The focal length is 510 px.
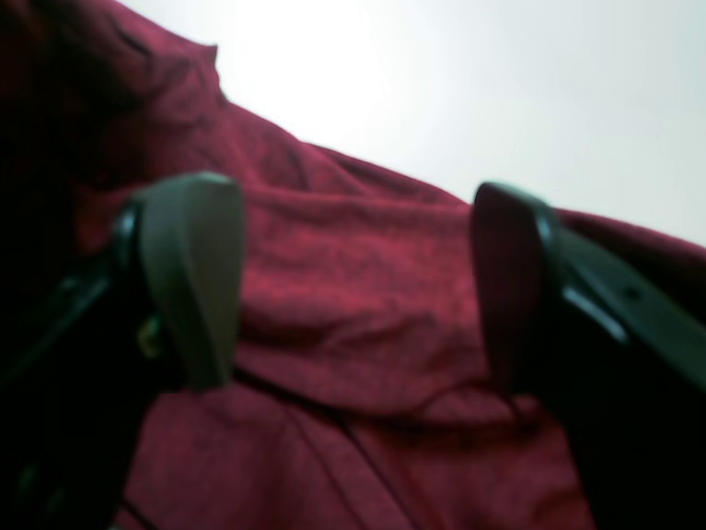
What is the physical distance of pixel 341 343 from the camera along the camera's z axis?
18.2 cm

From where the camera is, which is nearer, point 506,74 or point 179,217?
point 179,217

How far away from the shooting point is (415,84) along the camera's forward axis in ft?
0.690

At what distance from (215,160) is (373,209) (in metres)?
0.062

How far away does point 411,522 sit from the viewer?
0.172m

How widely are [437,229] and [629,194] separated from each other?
8.3 centimetres

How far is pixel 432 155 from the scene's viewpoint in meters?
0.204

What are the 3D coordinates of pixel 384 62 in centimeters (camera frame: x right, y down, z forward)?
(1.3, -8.6, 21.2)

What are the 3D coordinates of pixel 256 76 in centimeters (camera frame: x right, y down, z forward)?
(-4.0, -7.8, 20.8)

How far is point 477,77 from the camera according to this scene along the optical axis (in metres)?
0.213

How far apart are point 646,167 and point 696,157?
0.075 ft

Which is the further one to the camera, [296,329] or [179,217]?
[296,329]

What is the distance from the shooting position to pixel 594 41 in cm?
21.9

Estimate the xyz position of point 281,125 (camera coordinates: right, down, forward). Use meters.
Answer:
(-0.029, -0.056, 0.204)

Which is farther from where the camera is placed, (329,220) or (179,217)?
(329,220)

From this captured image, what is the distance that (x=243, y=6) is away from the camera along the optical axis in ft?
0.704

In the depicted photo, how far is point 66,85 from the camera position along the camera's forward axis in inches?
7.48

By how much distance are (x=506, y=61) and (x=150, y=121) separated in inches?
5.81

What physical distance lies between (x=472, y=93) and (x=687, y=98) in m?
0.094

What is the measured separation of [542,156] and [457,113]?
39mm

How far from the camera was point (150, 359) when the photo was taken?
85mm
